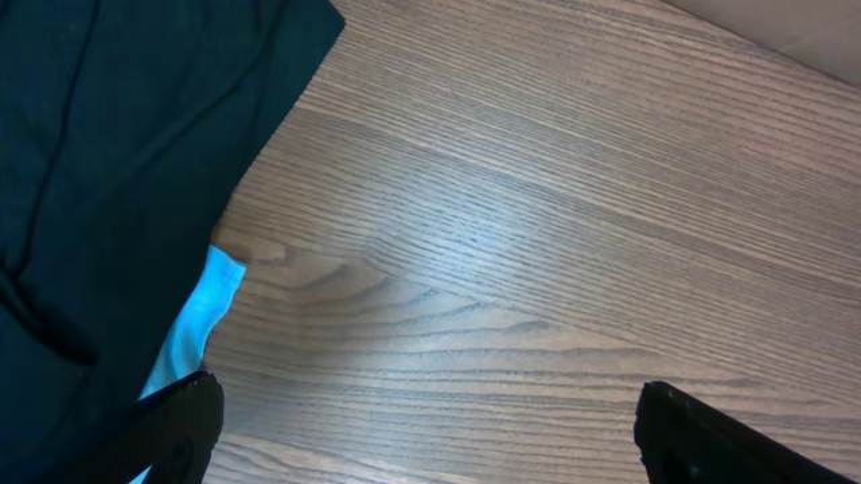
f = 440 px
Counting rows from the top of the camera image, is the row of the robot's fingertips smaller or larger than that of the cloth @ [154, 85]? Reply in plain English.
The row number is larger for the robot's fingertips.
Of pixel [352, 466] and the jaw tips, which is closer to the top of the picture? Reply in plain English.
The jaw tips are closer to the top edge than pixel [352, 466].
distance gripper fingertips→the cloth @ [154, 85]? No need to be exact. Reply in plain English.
Distance from the fingertips to the cloth @ [154, 85]: 250 millimetres.
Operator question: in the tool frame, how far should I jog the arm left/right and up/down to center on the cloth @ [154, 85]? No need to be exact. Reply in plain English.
Shift 158 millimetres left and 45 millimetres up.
